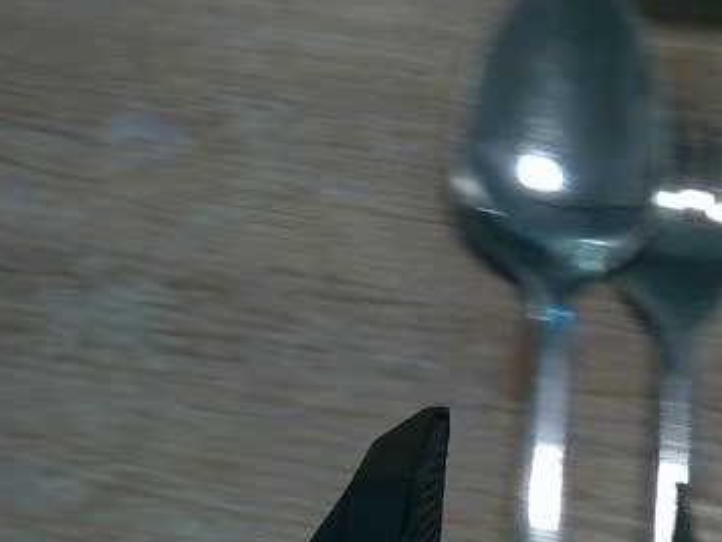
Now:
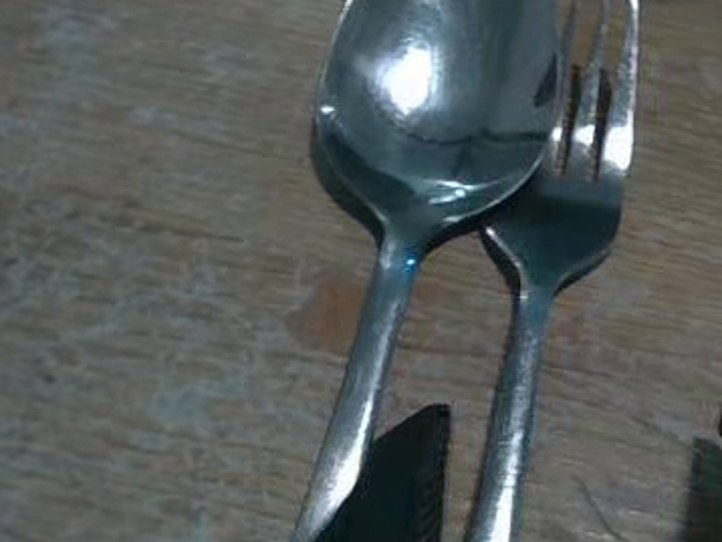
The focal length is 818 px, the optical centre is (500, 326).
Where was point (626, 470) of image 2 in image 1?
out of view
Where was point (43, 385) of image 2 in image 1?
[293, 447]
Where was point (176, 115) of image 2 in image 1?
[355, 192]
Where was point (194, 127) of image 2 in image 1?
[372, 202]
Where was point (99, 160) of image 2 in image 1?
[299, 240]
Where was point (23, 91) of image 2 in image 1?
[223, 181]
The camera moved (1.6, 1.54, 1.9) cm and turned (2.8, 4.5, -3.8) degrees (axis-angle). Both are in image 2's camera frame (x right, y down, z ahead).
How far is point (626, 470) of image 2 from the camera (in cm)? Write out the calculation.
Match in image 1: out of view, so can't triangulate
Depth by eye ≈ 10.9 cm
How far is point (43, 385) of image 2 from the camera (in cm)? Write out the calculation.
Match in image 1: (293, 447)
Lens distortion: small
With the camera's turn undone = (293, 447) rotated by (-2.8, -4.5, 3.8) degrees = (212, 475)
Shift in x = 212 − 43 = 169 px
Pixels from centre = 212 − 500 = -288 px
Depth = (focal length × move right − pixels from centre × move ahead) / shift = (818 × 1.6 − (-288) × 1.9) / 169 = (1308.8 − (-547.2)) / 169 = 1856 / 169 = 11.0 cm
